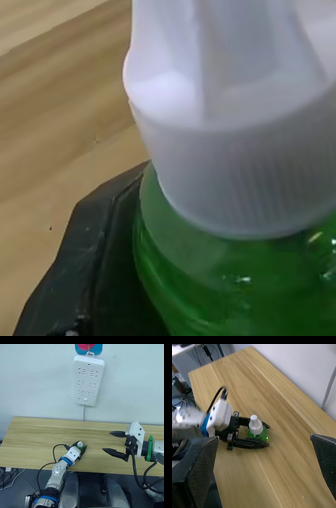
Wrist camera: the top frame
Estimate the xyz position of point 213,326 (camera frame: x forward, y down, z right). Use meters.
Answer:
(0.072, 0.020, 0.006)

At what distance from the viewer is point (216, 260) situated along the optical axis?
0.229ft

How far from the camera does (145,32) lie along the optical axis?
2.44 inches

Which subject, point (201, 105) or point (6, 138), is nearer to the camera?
point (201, 105)

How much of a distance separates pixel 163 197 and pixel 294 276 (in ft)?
0.063

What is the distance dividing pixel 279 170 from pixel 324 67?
0.012 meters

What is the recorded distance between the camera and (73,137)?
0.152m

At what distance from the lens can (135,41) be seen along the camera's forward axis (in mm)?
63

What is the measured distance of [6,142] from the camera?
6.16 inches

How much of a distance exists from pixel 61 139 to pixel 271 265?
96mm

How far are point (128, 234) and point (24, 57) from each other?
0.128 m

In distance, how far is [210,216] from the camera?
66 millimetres

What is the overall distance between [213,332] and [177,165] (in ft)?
0.077

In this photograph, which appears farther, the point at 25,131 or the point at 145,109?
the point at 25,131

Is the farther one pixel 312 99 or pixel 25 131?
pixel 25 131

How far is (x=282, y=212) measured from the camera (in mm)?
64

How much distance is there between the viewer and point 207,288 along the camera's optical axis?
71 millimetres

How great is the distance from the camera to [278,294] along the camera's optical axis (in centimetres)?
6.9

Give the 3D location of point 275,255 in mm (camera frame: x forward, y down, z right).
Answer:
(68, 11, 13)

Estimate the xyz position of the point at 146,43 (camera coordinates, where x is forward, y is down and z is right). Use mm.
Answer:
(62, -14, -2)
